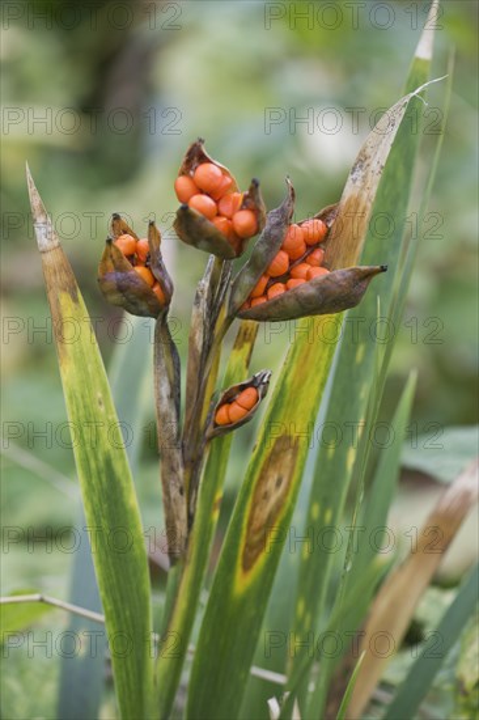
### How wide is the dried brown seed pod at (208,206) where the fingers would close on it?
0.027 m

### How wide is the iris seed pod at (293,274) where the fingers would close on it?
0.040 m

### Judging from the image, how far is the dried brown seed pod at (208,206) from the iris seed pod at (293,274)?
0.040 m

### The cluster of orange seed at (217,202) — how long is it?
0.026 m

